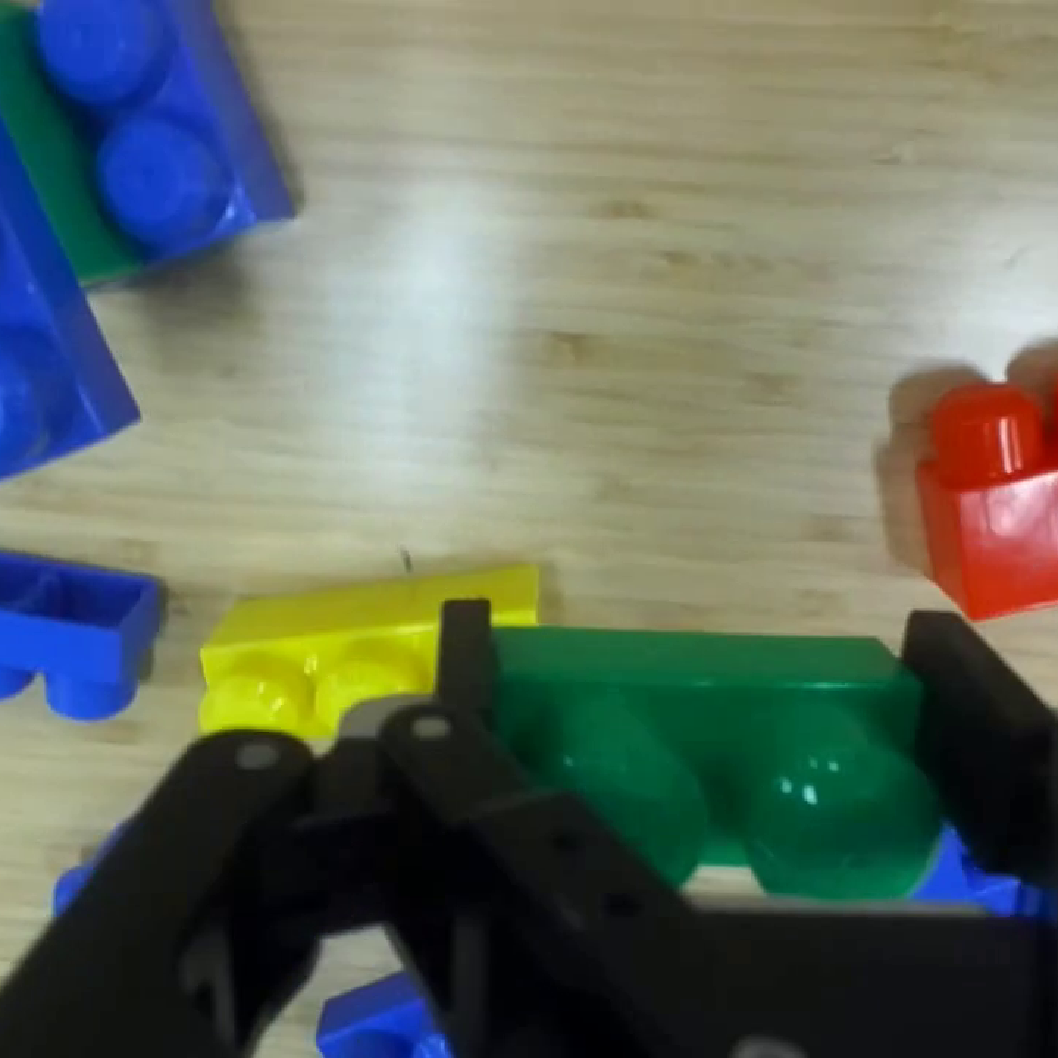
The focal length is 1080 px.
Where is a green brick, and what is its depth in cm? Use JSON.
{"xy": [706, 691], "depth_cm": 14.5}
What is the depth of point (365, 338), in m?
0.307
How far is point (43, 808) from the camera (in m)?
0.361
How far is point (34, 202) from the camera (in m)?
0.216
